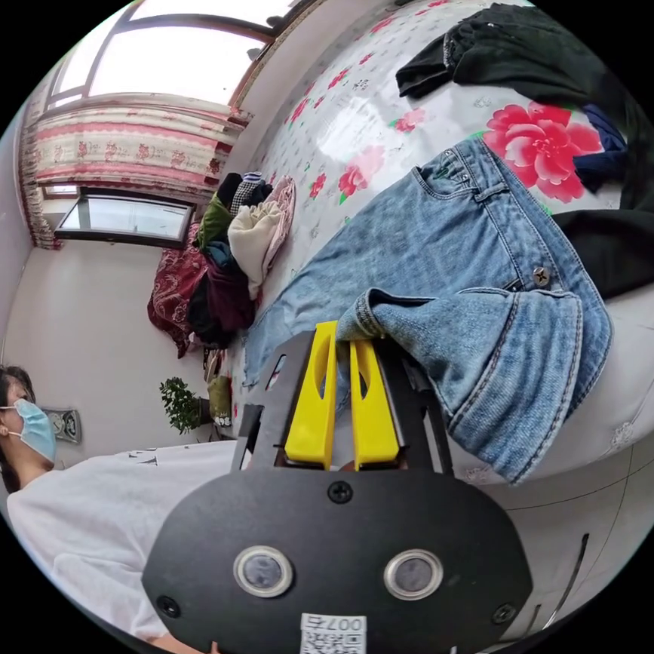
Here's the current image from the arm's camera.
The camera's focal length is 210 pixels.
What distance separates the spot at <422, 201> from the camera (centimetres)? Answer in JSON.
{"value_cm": 32.4}
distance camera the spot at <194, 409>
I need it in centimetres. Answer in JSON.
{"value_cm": 155.2}
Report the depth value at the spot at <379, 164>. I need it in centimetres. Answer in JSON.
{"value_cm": 44.6}
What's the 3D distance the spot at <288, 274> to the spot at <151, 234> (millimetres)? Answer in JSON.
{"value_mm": 2256}
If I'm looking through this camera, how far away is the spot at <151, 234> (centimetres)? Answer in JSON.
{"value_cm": 178.4}
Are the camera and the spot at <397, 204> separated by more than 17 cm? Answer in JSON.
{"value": true}
